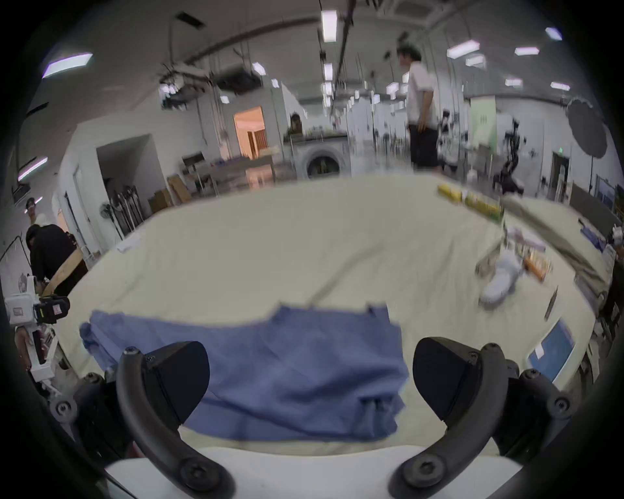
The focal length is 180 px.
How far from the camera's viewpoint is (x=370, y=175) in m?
0.901

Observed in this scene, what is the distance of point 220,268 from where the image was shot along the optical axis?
0.389 m

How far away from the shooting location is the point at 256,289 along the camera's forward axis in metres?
0.323

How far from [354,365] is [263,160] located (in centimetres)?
187.6

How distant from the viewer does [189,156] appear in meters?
4.363

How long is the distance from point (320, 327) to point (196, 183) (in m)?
6.493

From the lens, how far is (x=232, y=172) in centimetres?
170.8

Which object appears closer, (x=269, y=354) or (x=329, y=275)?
(x=269, y=354)

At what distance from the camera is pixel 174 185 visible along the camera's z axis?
4.110 metres

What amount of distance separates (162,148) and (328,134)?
16.867ft

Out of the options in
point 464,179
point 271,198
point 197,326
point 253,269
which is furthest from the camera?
point 464,179

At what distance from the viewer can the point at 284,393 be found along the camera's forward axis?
0.168 m

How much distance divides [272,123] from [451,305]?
23.150 ft

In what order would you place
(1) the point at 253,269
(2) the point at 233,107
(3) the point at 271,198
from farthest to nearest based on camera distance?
(2) the point at 233,107 → (3) the point at 271,198 → (1) the point at 253,269

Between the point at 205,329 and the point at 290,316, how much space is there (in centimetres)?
14.9

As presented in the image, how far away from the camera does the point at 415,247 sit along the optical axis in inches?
13.96

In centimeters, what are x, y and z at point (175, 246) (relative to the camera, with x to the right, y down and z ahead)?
(-47.3, -1.2, 52.9)

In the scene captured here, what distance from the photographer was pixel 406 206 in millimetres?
523

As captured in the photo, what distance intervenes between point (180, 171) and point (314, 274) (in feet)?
20.541

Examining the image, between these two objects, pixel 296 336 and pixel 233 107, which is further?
pixel 233 107

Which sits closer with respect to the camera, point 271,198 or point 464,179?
point 271,198

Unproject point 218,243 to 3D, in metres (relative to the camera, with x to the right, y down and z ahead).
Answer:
(-0.270, -0.018, 0.491)

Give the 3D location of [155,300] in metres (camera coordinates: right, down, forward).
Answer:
(-0.363, 0.118, 0.315)
